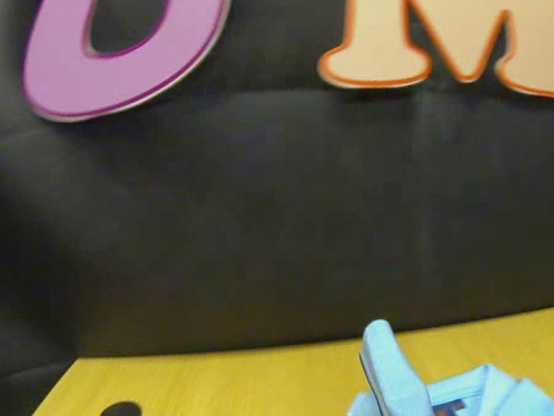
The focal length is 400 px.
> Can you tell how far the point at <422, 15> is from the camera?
36.5 centimetres
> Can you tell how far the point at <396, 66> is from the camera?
37.5 centimetres
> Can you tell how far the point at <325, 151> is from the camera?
39.6 centimetres
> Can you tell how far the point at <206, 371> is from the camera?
40.1 centimetres
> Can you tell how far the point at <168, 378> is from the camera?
39.5 centimetres
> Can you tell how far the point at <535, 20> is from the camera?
35.2 centimetres
